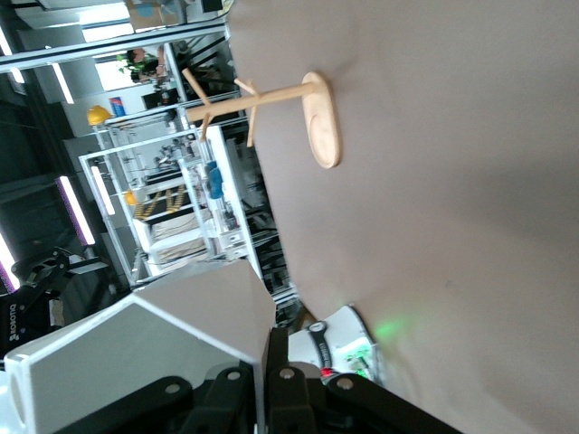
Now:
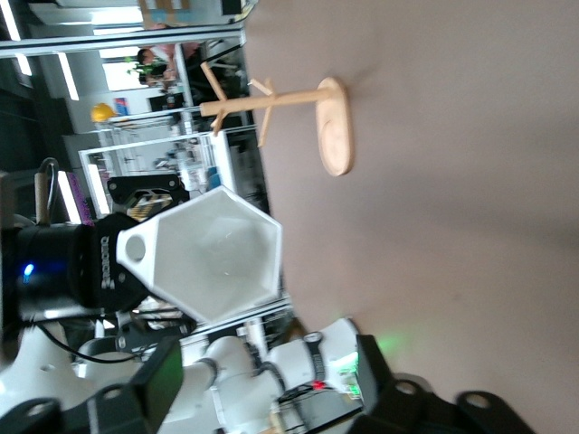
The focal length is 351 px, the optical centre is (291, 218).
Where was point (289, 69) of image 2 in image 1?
[273, 63]
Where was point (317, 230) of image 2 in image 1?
[315, 221]
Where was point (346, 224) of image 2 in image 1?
[340, 215]
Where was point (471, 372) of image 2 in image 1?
[467, 355]
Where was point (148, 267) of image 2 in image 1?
moved
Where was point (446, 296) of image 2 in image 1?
[438, 282]
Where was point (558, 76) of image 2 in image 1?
[524, 67]
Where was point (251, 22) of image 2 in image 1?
[233, 16]
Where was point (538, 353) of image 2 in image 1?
[525, 336]
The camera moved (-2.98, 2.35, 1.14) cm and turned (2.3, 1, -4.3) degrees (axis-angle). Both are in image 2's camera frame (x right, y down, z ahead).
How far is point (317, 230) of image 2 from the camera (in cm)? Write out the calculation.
Same point in image 1: (315, 221)
Lens distortion: small
With the camera's turn undone = (315, 221) rotated by (-2.3, -1, 4.3) degrees = (308, 237)
Parallax in x = 308 - 317 = -9 px, too small to triangulate
Estimated depth ≈ 113.7 cm
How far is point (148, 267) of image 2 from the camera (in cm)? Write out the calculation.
Same point in image 1: it moved, so can't triangulate
Estimated depth ≈ 23.4 cm
